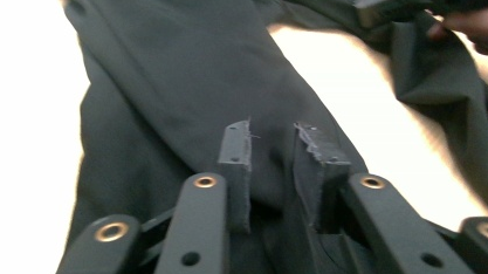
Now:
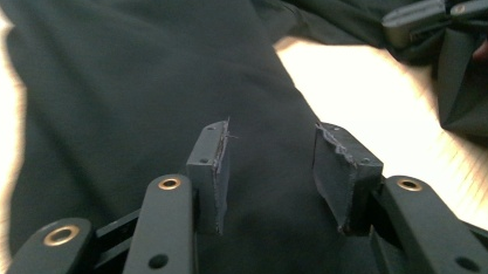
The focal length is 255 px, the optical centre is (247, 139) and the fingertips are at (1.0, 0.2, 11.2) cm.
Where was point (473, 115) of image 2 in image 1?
[423, 86]
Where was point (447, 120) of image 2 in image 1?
[402, 92]
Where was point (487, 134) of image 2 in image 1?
[435, 102]
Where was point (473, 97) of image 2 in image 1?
[421, 72]
